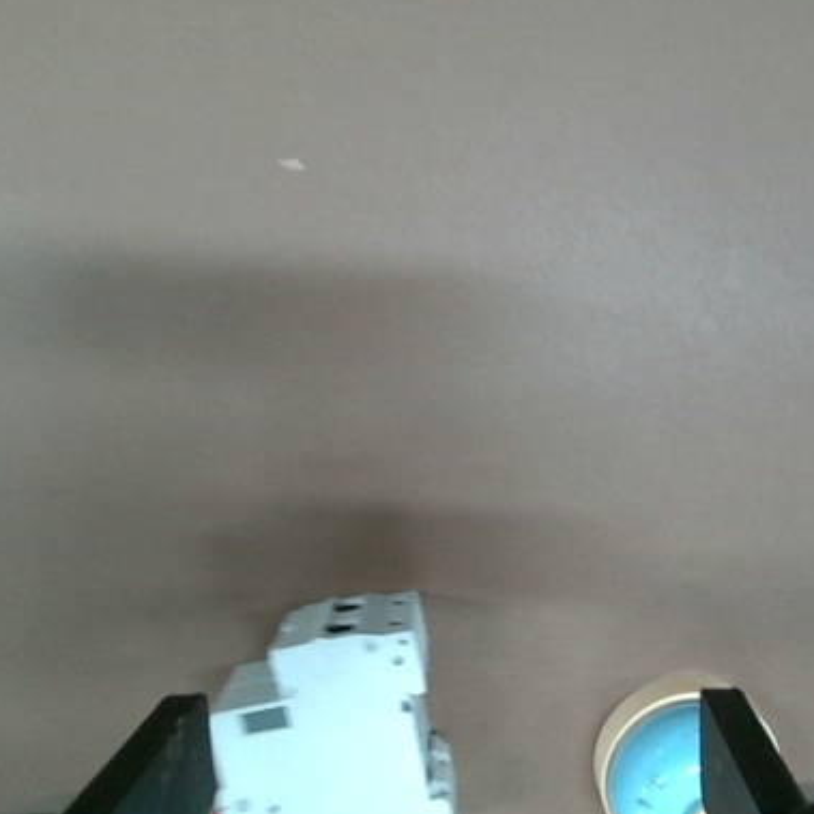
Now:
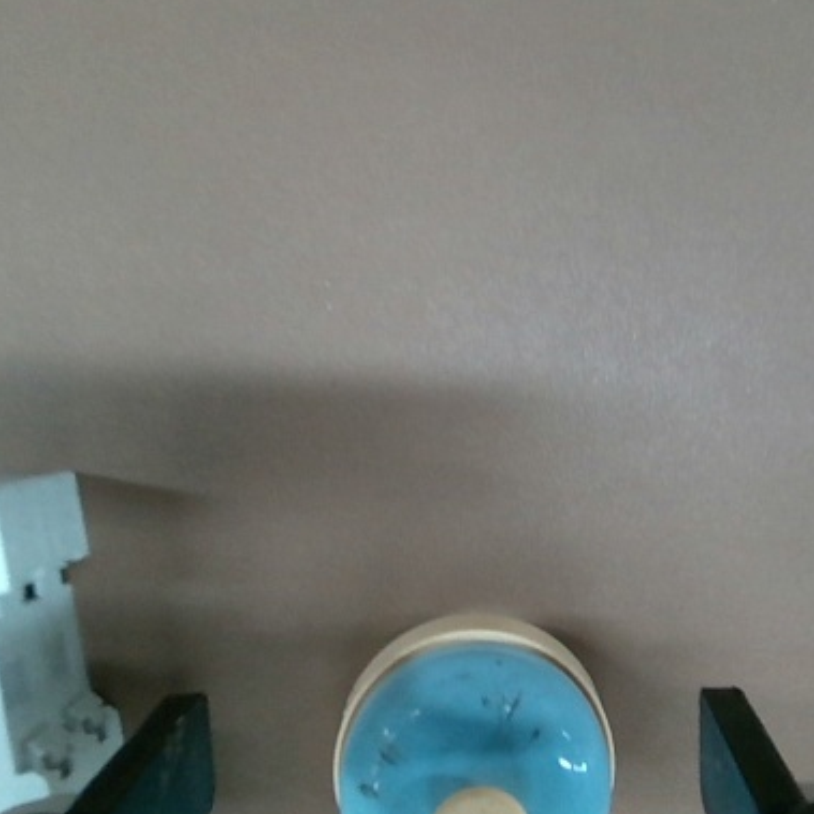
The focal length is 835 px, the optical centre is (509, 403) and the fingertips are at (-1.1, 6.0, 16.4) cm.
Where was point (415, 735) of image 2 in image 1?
[672, 770]
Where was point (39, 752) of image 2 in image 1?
[438, 785]
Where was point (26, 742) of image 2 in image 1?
[430, 779]
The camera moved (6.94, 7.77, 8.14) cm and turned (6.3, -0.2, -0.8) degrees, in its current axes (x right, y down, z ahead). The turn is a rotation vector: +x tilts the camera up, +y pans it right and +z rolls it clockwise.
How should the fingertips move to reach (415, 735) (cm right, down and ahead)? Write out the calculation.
In image 1: (672, 770)
Lens distortion: small
With the camera's turn undone = (672, 770) rotated by (-6.3, 0.2, 0.8) degrees = (678, 888)
Shift in x = 678 − 415 = 263 px
Pixels from centre = 678 − 509 = 169 px
Depth = (focal length × move right − pixels from centre × move ahead) ÷ shift = (835 × 6.94 − 169 × 8.14) ÷ 263 = (5794.9 − 1375.66) ÷ 263 = 4419.24 ÷ 263 = 16.8 cm
Right of the camera = (x − centre x) × depth ÷ focal length = (415 − 509) × 16.8 ÷ 835 = -1.9 cm
Down from the camera = (y − centre y) × depth ÷ focal length = (735 − 403) × 16.8 ÷ 835 = 6.7 cm
From the fingertips = (right, down, depth) − fingertips = (-1.9, 6.7, 16.8) − (-1.1, 6.0, 16.4) = (-0.8, 0.7, 0.4) cm
If I closed now, would that point be between the fingertips? yes
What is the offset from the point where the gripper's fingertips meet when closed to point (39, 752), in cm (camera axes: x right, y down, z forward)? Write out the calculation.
In image 1: (438, 785)
Lens distortion: small
With the camera's turn undone = (438, 785) rotated by (-6.3, 0.2, 0.8) degrees = (430, 901)
Shift in x = 430 − 39 = 391 px
Pixels from centre = 430 − 509 = -79 px
Depth = (focal length × move right − pixels from centre × move ahead) ÷ shift = (835 × 6.94 − (-79) × 8.14) ÷ 391 = (5794.9 − (-643.06)) ÷ 391 = 6437.96 ÷ 391 = 16.5 cm
Right of the camera ≈ -9.5 cm
Down from the camera ≈ 7.0 cm
From the fingertips = (right, down, depth) − fingertips = (-9.5, 7.0, 16.5) − (-1.1, 6.0, 16.4) = (-8.4, 1.0, 0.1) cm
If I closed now, would that point be between the fingertips? no
